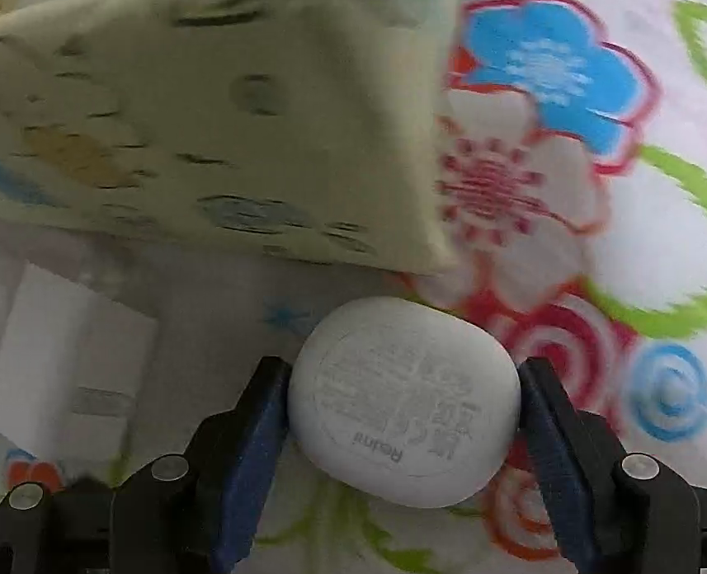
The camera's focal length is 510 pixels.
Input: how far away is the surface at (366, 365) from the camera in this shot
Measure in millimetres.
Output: 108 millimetres
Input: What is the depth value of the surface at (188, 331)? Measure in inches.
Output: 5.6 inches
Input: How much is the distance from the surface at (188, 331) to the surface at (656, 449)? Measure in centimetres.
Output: 13.5 centimetres
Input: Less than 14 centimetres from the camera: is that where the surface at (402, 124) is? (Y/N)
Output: Y
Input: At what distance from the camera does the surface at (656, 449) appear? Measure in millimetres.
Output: 115 millimetres
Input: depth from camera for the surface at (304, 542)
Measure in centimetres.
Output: 12.3 centimetres
